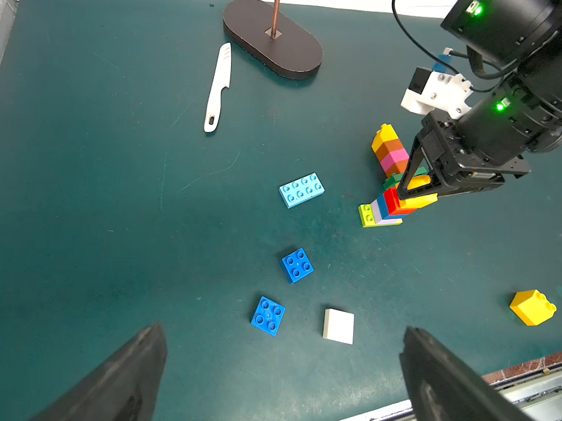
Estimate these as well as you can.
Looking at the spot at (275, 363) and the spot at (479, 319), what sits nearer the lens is the spot at (275, 363).
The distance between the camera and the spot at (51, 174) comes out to thirty-four centimetres.
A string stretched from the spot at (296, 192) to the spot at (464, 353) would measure thirty centimetres.
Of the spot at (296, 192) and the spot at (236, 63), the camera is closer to the spot at (296, 192).
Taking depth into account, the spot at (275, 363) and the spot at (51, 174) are thirty-seven centimetres apart.
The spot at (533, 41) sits eighteen centimetres from the camera.
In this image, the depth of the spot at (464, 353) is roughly thirty-four centimetres.
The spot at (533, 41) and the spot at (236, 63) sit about forty-one centimetres from each other.
